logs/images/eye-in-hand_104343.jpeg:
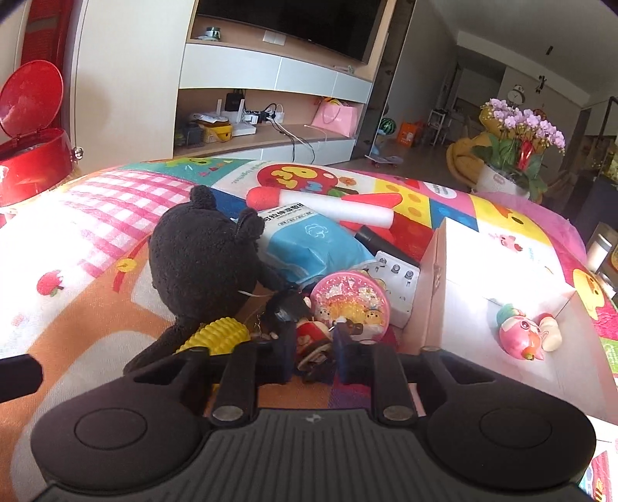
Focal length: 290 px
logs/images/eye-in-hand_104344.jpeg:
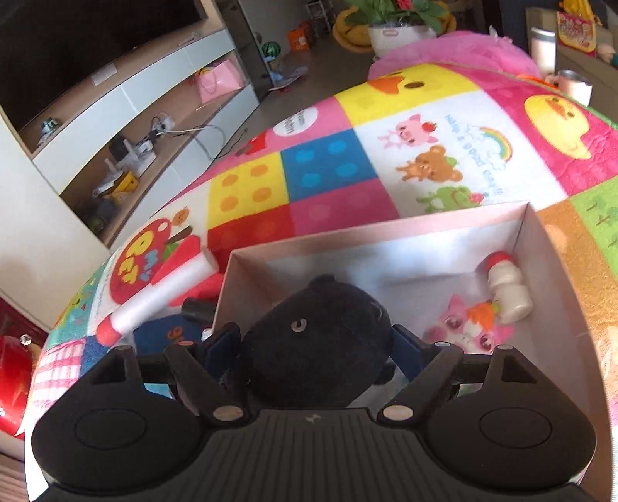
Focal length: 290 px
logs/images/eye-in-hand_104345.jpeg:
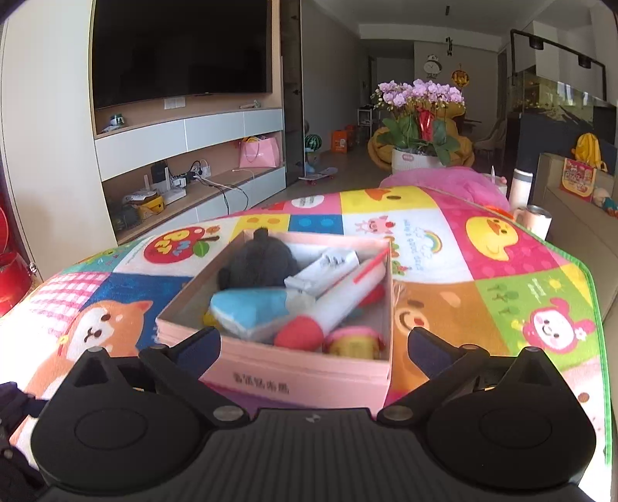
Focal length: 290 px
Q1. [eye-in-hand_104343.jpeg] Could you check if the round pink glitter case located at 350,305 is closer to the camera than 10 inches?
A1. Yes

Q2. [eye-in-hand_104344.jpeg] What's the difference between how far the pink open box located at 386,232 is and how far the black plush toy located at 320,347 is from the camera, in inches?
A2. About 2.0 inches

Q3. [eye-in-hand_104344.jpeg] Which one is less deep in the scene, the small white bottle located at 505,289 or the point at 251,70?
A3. The small white bottle located at 505,289

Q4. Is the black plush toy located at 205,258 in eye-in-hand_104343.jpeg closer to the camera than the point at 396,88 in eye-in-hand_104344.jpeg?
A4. Yes

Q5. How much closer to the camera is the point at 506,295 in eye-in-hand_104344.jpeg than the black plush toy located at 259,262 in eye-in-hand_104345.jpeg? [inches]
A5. 6.3 inches

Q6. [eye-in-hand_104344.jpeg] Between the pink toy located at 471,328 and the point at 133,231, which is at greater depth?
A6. The point at 133,231

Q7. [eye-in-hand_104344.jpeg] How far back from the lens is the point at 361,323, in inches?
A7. About 4.6 inches

